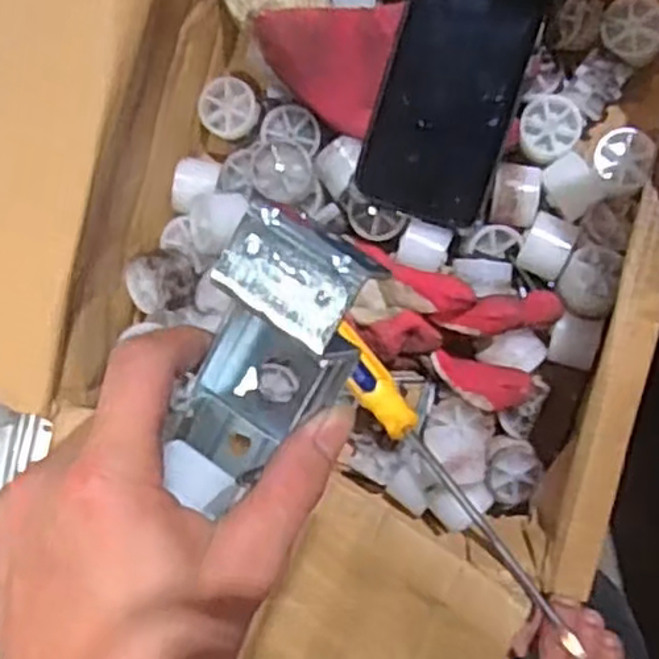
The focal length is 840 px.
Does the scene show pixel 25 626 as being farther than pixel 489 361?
No

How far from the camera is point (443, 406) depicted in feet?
1.61

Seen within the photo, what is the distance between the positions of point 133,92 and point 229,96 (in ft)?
0.27

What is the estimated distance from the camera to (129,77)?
427mm

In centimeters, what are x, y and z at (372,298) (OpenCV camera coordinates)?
(2.6, -1.8, 50.2)

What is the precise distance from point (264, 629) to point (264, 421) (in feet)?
0.69

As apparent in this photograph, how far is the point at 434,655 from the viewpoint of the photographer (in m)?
0.41

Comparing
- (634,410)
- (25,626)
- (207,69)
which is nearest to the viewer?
(25,626)

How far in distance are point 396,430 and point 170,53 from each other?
24.4cm

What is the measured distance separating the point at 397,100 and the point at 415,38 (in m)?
0.04

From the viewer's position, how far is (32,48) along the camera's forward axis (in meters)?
0.43

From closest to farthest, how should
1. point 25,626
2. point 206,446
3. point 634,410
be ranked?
point 25,626
point 206,446
point 634,410

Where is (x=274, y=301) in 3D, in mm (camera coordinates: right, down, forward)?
(-16, -8, 256)

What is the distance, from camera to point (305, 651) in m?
0.45

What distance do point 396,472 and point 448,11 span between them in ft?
0.85

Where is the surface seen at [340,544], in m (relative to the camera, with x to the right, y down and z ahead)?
(0.006, 0.111, 0.430)

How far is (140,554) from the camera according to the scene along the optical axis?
0.24 metres

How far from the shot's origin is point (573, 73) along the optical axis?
0.49m

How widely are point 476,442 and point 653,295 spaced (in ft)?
0.41

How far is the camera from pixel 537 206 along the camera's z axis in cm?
47.6

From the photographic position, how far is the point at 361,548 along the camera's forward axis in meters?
0.42

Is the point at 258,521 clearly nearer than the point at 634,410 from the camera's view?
Yes
